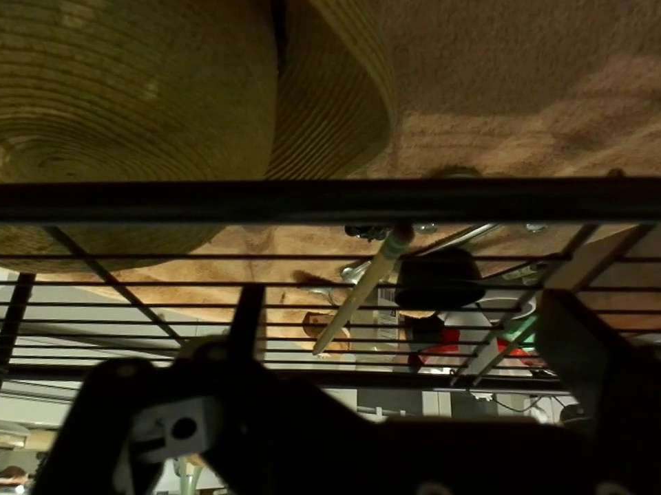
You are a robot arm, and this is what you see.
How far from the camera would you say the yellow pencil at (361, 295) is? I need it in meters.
I'd estimate 0.21m.
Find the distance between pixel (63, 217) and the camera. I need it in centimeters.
I'd estimate 16cm.
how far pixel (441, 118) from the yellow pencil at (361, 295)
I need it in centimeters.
Roughly 16cm.
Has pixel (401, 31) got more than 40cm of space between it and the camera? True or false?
false
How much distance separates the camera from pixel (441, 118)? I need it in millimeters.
323mm from the camera.
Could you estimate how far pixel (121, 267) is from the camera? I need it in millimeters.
It's 214mm away.
